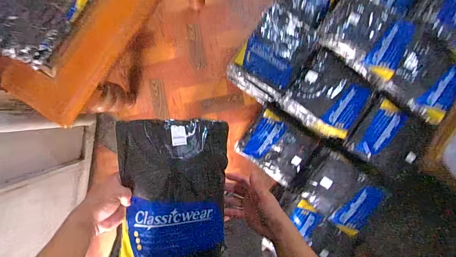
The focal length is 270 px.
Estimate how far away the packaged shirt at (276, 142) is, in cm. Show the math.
Edges: (248, 127), (303, 167)
Physical size ≈ 29.0 cm
Apparent size = √((303 − 248)² + (167 − 127)²) = 68 px
Distance = focal length × physical size ÷ apparent size = 270 × 29.0 ÷ 68 = 115.1 cm
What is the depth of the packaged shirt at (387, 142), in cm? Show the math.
Edges: (360, 122), (417, 160)
Physical size ≈ 26.4 cm
Apparent size = √((417 − 360)² + (160 − 122)²) = 69 px
Distance = focal length × physical size ÷ apparent size = 270 × 26.4 ÷ 69 = 103.3 cm
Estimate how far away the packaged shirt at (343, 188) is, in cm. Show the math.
Edges: (313, 170), (370, 216)
Physical size ≈ 28.0 cm
Apparent size = √((370 − 313)² + (216 − 170)²) = 73 px
Distance = focal length × physical size ÷ apparent size = 270 × 28.0 ÷ 73 = 103.6 cm
